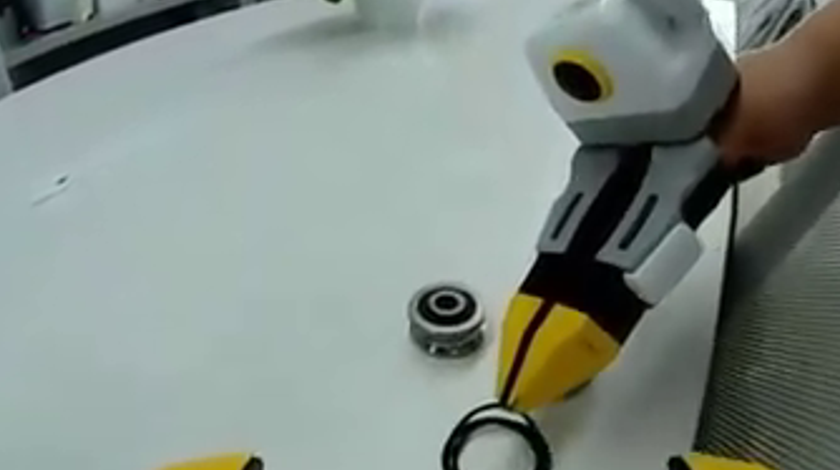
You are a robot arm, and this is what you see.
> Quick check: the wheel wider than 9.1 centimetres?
No
